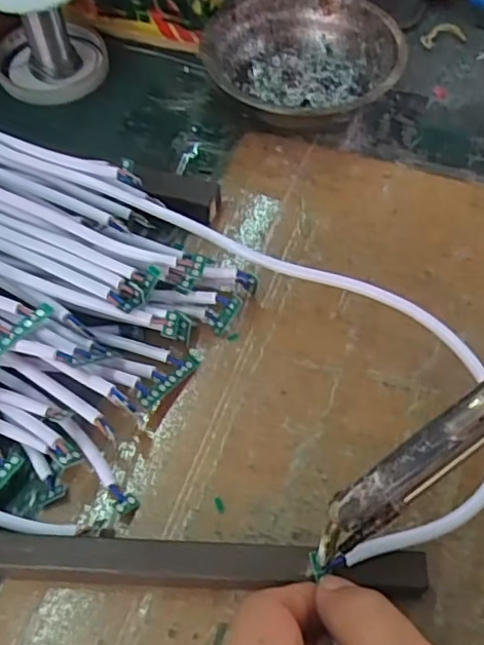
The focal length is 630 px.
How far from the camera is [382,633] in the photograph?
19.6 centimetres

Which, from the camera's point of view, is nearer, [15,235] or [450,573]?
[450,573]

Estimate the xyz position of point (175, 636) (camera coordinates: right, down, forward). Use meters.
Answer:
(-0.028, 0.129, 0.255)

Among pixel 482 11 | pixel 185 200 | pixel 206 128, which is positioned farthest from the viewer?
pixel 482 11

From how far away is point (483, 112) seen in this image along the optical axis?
17.01 inches

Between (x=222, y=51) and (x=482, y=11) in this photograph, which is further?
(x=482, y=11)

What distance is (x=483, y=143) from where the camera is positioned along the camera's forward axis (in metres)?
0.411

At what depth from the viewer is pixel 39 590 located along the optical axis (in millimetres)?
266

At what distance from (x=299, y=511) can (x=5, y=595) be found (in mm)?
131

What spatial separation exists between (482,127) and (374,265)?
0.471 feet

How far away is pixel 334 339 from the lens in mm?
332

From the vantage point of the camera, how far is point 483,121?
0.427 metres

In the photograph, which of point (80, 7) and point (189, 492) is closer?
point (189, 492)

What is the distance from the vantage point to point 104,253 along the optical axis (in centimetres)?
31.9

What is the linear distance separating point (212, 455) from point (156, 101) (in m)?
0.263

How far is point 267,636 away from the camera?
19.6 cm

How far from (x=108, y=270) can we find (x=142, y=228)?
1.85 inches

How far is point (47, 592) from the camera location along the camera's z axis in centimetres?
26.6

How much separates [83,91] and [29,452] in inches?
10.53

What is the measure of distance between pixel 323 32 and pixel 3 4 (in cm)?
20.9

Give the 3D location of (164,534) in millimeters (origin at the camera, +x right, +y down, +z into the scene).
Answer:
(-34, 94, 277)

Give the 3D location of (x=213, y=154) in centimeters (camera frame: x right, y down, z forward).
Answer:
(-1.8, -10.8, 41.4)

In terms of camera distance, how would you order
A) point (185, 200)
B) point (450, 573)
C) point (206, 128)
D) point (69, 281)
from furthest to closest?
point (206, 128) → point (185, 200) → point (69, 281) → point (450, 573)
